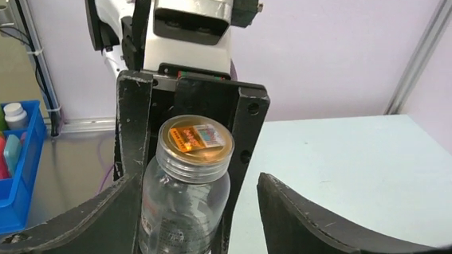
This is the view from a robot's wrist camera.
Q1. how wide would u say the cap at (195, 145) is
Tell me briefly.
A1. Best guess: 3.7cm.

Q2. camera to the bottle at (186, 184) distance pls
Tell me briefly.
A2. About 15.5cm from the camera.

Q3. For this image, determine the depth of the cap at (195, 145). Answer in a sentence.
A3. It's 15.6cm away.

